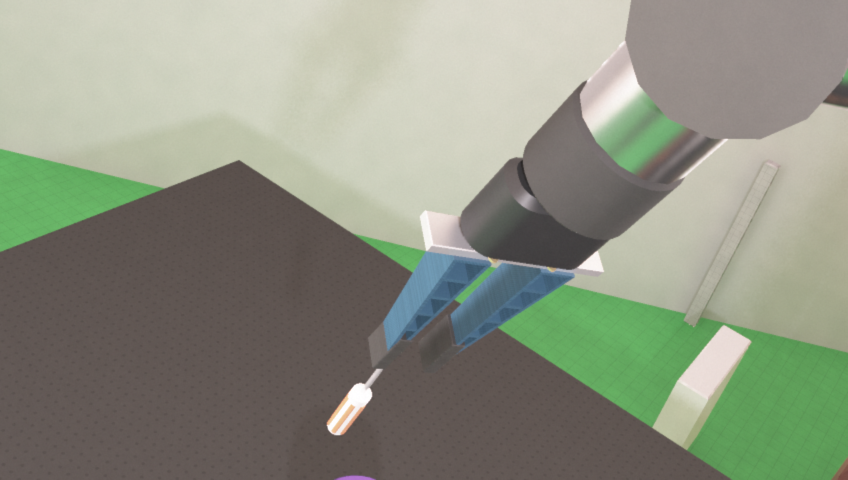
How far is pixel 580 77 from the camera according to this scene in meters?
2.63

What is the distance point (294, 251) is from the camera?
1.24m

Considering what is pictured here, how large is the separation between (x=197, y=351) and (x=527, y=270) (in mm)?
658

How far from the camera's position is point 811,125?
2.66 meters

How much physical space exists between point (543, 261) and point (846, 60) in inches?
7.01

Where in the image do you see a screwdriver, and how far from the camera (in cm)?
[351,406], 57.9 cm

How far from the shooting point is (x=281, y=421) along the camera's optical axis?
0.99m

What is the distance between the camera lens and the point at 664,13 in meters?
0.32

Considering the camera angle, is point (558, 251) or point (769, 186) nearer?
point (558, 251)

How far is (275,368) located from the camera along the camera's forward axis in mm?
1049

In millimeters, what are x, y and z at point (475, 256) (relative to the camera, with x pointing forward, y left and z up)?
(438, -24, -8)

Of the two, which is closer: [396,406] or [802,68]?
[802,68]

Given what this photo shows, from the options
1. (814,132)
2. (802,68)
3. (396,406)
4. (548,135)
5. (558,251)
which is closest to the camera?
(802,68)

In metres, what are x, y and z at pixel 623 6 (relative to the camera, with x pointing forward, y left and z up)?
(2.510, -0.535, 0.626)

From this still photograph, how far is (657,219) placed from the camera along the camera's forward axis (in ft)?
9.41

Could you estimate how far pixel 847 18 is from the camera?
290mm

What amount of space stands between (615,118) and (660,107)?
0.107 feet

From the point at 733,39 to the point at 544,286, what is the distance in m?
0.20
